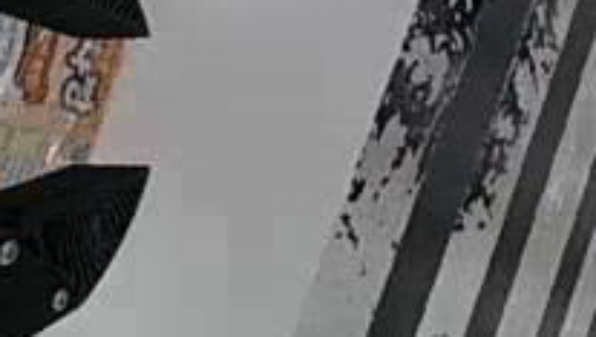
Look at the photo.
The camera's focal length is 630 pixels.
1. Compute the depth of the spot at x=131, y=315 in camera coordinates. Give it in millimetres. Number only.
435
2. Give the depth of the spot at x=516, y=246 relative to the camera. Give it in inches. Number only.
110.8
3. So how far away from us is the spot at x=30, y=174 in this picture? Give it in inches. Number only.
11.7
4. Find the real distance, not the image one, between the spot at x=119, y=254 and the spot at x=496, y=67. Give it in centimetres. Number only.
207.1
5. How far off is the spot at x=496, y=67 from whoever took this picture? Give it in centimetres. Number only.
225.4
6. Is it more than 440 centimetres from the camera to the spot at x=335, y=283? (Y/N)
N
